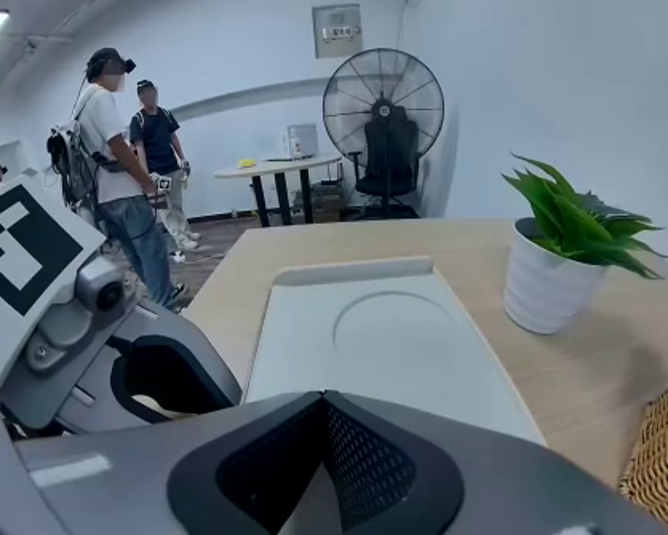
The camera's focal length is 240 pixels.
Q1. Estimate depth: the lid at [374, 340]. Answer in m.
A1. about 0.140 metres

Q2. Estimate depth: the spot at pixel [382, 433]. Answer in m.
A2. about 0.064 metres

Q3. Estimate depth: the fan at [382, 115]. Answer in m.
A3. about 1.577 metres

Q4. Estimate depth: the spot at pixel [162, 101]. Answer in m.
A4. about 2.095 metres

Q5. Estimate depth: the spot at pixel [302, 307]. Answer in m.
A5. about 0.172 metres

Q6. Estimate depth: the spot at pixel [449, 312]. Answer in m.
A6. about 0.152 metres

